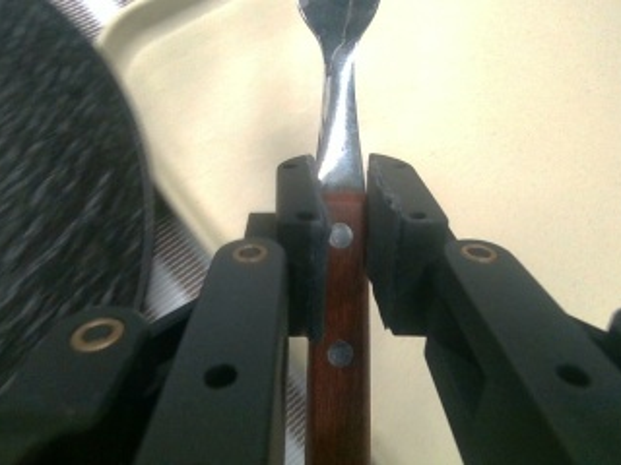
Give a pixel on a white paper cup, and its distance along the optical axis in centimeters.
No white paper cup in view, so I can't say.

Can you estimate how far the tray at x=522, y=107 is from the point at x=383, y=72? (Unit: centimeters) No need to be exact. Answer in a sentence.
The vector from the point at x=383, y=72 to the tray at x=522, y=107 has a length of 7 cm.

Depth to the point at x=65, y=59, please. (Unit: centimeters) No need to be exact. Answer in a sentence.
The point at x=65, y=59 has a depth from the camera of 14 cm.

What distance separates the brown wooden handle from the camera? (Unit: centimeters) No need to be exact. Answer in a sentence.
The brown wooden handle sits 10 cm from the camera.

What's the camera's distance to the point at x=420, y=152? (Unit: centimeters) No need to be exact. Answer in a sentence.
The range from the camera to the point at x=420, y=152 is 17 cm.

